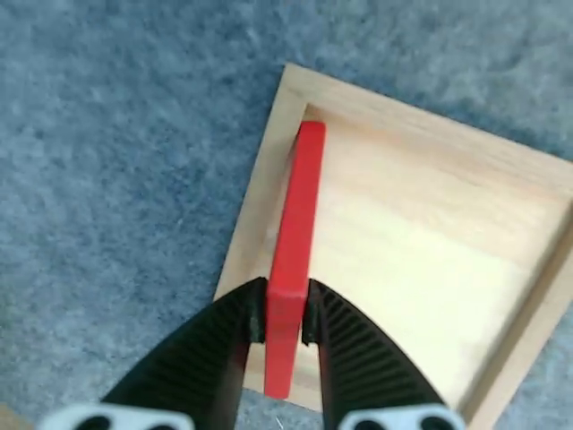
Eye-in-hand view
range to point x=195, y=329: 9.6 cm.
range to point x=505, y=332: 15.4 cm.
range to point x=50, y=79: 13.8 cm.
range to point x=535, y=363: 16.0 cm.
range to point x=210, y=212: 14.9 cm.
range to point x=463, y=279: 15.0 cm.
